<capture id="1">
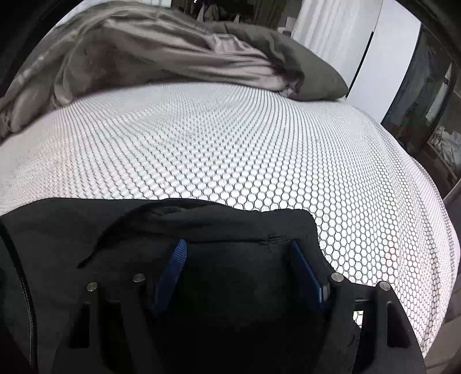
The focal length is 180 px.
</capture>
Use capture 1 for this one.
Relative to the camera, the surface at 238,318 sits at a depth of 82 mm.
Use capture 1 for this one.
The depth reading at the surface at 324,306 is 56 mm.
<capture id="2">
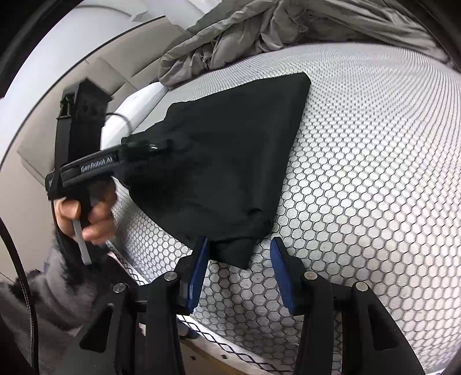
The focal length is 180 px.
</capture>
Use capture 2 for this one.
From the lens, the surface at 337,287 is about 61 mm away.
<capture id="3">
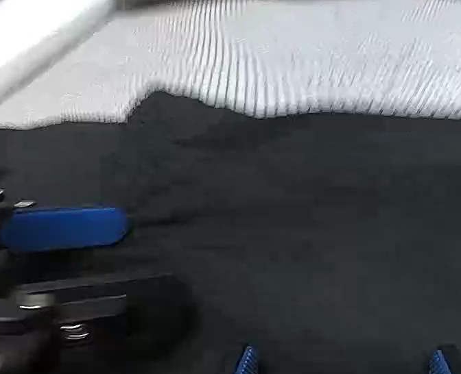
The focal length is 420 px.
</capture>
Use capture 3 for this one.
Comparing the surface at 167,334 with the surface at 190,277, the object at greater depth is the surface at 190,277.
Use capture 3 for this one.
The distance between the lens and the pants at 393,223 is 154 mm.
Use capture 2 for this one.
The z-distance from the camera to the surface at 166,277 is 70 mm.
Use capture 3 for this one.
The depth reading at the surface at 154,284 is 144 mm.
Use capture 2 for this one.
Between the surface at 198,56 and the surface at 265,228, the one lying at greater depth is the surface at 198,56.
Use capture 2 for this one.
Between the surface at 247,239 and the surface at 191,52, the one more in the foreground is the surface at 247,239.
